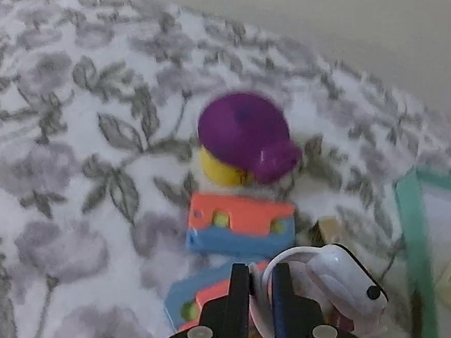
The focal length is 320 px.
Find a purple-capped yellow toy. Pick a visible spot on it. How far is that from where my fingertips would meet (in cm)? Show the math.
Where the fingertips would meet: pixel (255, 274), depth ≈ 13.1 cm
Purple-capped yellow toy: pixel (244, 136), depth ≈ 19.1 cm
Forward = object depth - fingertip depth = 19.1 - 13.1 = 6.0 cm
Right of the fingertips ≈ -0.7 cm
Down from the fingertips ≈ -6.8 cm
Distance = sqrt(forward^2 + right^2 + down^2) = sqrt(6.0^2 + (-0.7)^2 + (-6.8)^2) = 9.1 cm
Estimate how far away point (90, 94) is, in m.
0.252
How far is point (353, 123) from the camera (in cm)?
31.6
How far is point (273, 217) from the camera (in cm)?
20.9
